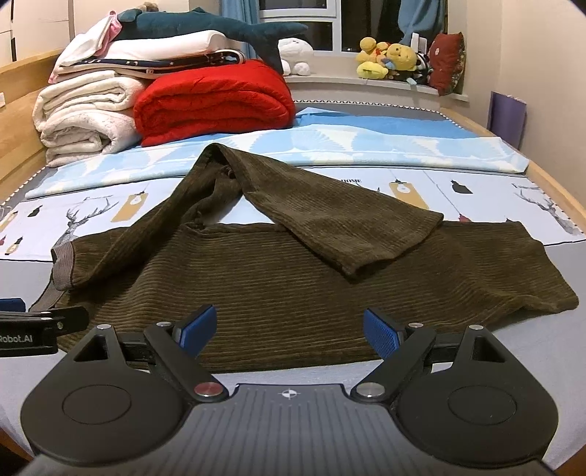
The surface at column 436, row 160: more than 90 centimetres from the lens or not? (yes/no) No.
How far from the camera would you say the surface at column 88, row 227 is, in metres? About 0.488 metres.
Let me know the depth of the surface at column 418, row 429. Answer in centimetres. About 4.2 centimetres.
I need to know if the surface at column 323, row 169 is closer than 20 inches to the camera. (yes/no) No.
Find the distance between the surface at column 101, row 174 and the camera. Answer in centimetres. About 70.2 centimetres.
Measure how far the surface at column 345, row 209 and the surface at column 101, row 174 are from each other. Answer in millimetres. About 756 millimetres.
